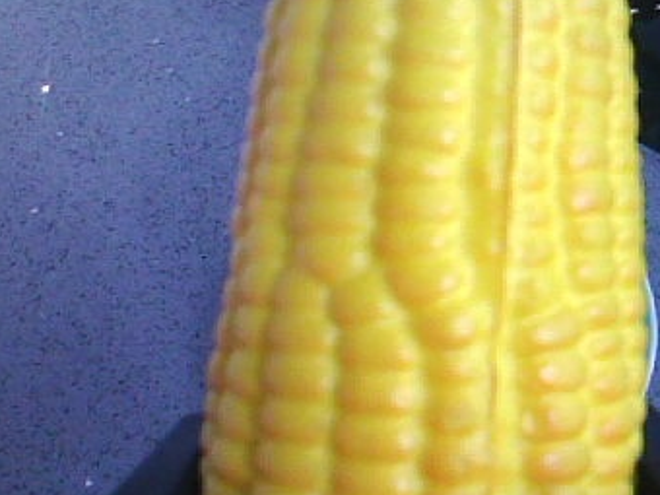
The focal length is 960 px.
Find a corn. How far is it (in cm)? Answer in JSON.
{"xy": [426, 404], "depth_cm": 8.4}
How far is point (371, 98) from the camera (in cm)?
8.7
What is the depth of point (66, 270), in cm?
49.3
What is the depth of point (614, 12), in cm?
9.9
